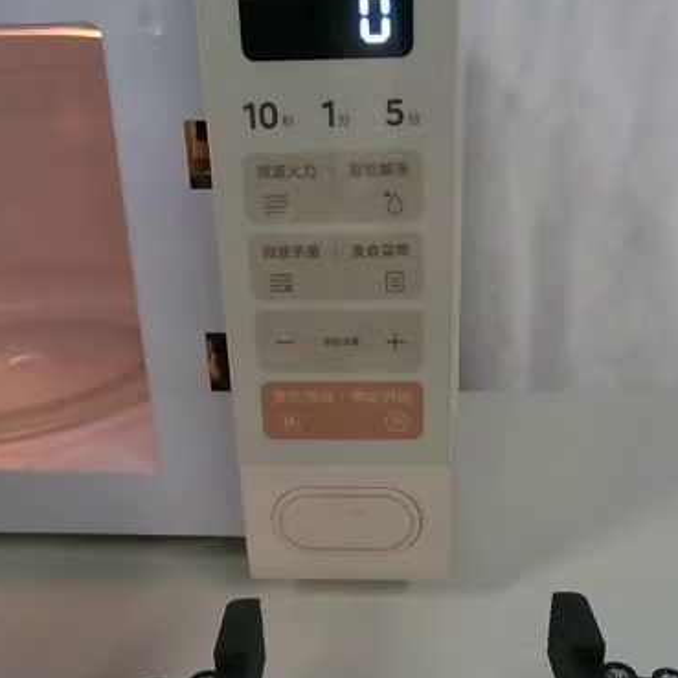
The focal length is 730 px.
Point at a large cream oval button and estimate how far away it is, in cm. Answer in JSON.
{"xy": [318, 519], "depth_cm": 28.1}
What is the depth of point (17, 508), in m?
0.290
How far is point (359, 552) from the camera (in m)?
0.286
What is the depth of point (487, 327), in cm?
57.4
